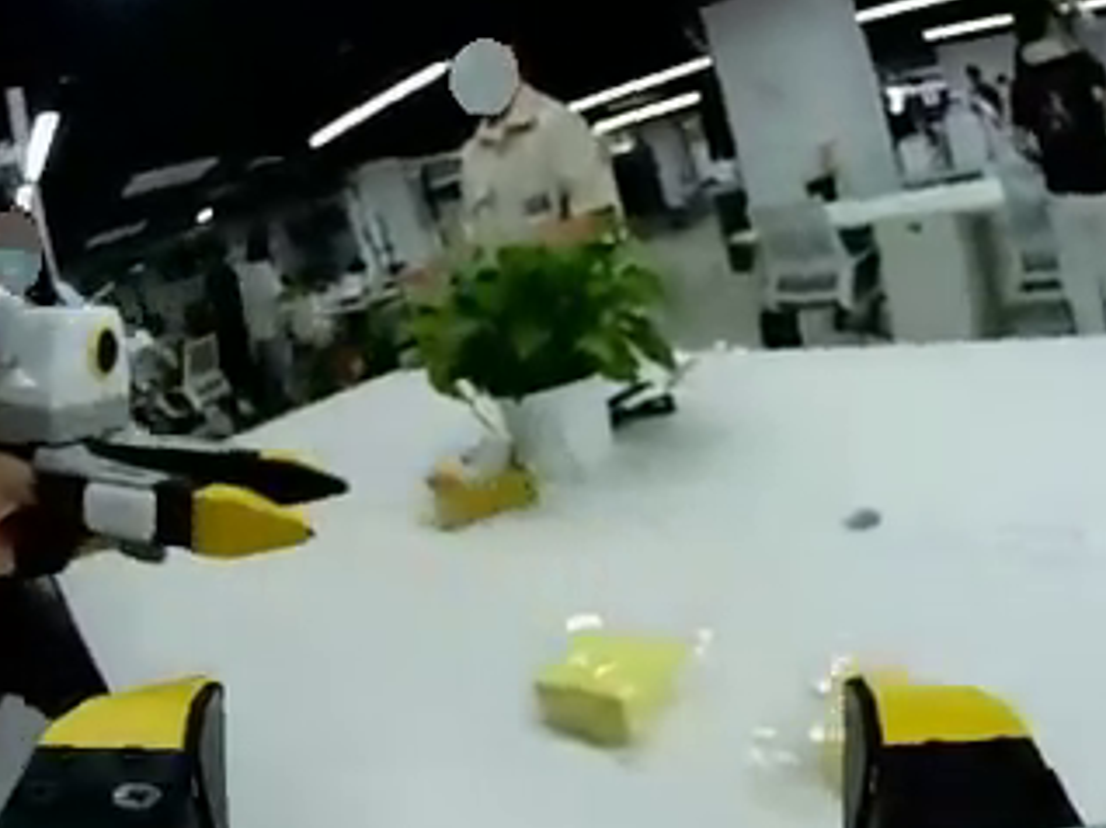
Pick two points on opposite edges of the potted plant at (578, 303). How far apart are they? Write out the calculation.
Actual size ≈ 27.3 cm
Endpoints: (495, 401), (626, 248)
Size in pixels = √((626 - 495)² + (401 - 248)²) = 201 px
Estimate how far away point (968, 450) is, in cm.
70.9
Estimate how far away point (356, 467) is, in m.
1.330
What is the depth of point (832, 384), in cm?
106.1
